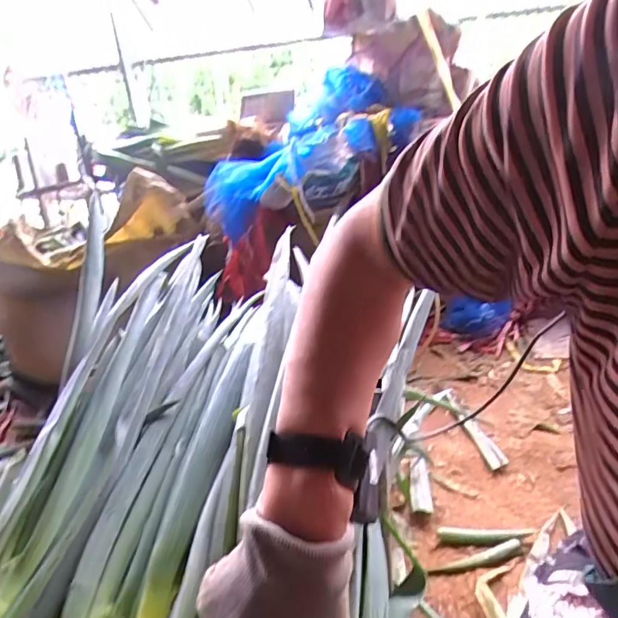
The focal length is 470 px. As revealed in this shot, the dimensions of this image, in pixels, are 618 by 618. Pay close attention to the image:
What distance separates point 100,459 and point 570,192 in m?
0.45

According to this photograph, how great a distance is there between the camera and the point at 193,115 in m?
2.27

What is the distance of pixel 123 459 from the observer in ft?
1.54

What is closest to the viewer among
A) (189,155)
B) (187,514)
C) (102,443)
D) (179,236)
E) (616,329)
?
(616,329)

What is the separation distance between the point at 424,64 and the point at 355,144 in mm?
326

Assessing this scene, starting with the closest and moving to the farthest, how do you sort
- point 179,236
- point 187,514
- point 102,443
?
point 187,514, point 102,443, point 179,236

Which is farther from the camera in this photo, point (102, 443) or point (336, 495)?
point (102, 443)

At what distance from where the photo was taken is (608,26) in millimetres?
192

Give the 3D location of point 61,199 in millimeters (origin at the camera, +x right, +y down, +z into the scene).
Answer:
(-976, -432, 1834)

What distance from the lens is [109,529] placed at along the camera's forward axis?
41.1 cm

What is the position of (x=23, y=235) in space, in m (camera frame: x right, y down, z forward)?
(-0.723, -0.187, 1.179)

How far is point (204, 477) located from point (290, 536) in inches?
6.25

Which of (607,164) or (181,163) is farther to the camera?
(181,163)

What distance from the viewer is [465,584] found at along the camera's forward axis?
741 mm

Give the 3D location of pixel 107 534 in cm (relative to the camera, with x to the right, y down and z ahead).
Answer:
(-17.6, 19.7, 40.6)

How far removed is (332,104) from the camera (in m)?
1.45

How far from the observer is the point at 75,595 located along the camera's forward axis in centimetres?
36.6

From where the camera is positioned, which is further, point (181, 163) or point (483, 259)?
point (181, 163)

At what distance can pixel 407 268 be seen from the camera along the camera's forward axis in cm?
32.2

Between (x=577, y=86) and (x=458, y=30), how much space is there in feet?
4.56

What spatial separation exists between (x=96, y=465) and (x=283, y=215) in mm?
930

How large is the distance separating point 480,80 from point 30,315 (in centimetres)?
152.2

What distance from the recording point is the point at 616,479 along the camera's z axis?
0.23 meters
